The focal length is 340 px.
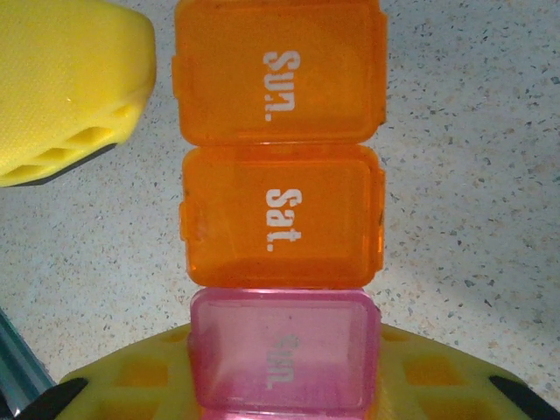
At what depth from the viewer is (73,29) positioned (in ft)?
0.246

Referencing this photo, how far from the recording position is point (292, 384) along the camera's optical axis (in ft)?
0.233

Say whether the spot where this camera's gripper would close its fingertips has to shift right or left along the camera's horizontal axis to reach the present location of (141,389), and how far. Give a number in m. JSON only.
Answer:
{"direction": "left", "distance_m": 0.026}

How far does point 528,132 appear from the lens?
0.575 feet

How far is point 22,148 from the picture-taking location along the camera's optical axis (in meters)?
0.078

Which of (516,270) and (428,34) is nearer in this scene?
(516,270)

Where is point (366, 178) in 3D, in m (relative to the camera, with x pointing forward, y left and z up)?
(0.065, -0.016, 0.007)

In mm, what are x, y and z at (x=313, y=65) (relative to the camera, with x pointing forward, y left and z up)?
(62, -6, 27)

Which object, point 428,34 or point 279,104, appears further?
point 428,34

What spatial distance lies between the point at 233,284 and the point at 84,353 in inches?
11.14

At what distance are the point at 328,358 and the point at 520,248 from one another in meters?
0.145

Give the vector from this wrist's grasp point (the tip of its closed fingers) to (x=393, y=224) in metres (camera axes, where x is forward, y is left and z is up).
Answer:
(0.103, -0.063, 0.028)

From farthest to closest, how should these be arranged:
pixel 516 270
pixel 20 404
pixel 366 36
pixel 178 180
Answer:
pixel 20 404
pixel 178 180
pixel 516 270
pixel 366 36

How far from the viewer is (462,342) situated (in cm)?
16.9

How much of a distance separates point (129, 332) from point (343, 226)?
25.5 centimetres

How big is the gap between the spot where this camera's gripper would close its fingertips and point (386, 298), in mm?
112

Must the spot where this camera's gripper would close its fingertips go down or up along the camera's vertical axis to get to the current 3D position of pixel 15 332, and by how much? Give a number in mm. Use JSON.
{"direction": "down", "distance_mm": 82}

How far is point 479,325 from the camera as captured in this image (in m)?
0.167

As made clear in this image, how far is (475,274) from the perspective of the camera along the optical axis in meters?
0.173

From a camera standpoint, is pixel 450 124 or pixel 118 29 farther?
pixel 450 124

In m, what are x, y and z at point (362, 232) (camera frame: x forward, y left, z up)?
(0.066, -0.016, -0.004)

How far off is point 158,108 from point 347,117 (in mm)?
283

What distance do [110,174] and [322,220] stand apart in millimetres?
304

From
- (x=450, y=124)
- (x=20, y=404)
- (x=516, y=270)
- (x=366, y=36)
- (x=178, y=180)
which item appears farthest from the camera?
(x=20, y=404)

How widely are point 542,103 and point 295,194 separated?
0.180 m

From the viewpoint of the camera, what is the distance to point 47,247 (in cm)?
33.7

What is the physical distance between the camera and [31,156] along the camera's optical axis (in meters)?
0.082
